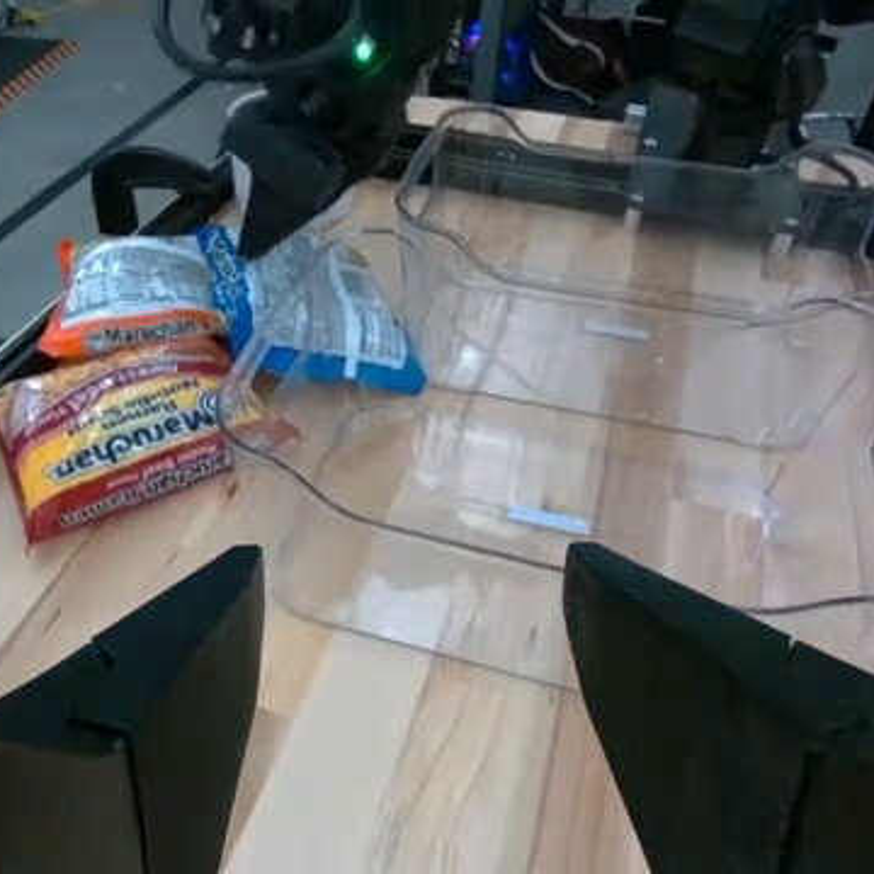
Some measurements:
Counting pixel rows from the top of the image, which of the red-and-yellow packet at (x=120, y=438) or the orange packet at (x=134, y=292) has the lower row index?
the orange packet

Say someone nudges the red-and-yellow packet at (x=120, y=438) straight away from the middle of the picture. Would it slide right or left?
left

